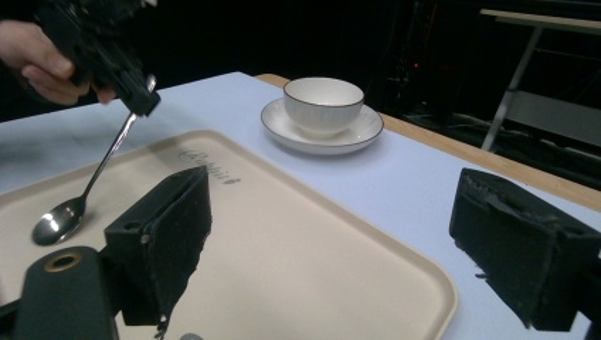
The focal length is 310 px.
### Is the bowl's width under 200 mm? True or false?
true

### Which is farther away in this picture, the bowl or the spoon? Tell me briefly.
Farther: the bowl

